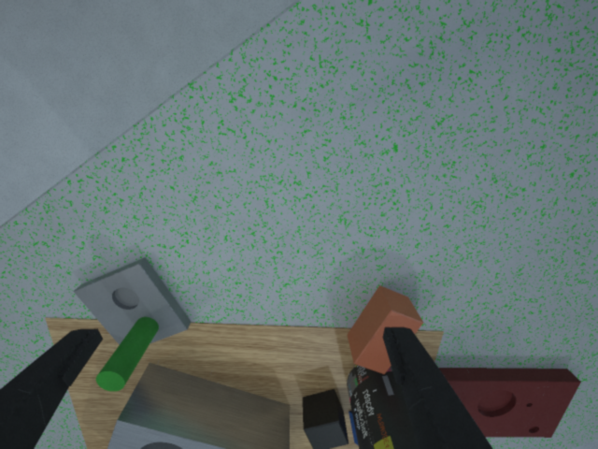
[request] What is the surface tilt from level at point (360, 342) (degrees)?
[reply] 90°
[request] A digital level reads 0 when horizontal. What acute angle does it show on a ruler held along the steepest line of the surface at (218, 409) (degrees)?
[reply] 90°
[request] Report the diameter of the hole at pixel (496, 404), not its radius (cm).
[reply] 3.9 cm
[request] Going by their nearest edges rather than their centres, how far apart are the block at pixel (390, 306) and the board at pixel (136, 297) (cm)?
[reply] 15.0 cm
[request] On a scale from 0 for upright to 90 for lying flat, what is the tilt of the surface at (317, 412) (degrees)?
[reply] 0°
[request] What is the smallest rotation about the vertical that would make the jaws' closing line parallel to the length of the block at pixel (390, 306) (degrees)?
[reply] 65°
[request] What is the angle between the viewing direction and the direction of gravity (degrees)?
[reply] 22°
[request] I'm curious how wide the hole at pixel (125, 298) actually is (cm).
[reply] 2.3 cm
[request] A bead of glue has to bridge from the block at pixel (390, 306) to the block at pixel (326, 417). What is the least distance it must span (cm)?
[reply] 7.0 cm
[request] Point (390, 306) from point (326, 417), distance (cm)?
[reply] 14.1 cm
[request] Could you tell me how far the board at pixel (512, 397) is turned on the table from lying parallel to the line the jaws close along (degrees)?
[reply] 2°
